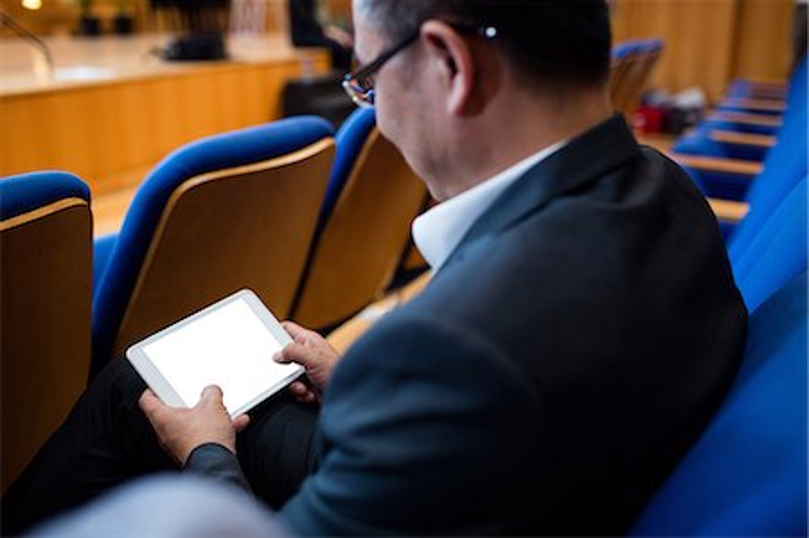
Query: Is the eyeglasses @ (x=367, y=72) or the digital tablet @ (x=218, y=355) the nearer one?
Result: the eyeglasses
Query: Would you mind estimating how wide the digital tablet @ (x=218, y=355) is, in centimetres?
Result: 12.1 centimetres
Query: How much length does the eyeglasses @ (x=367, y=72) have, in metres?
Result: 0.161 metres
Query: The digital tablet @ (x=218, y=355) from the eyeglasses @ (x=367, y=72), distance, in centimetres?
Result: 38.3 centimetres
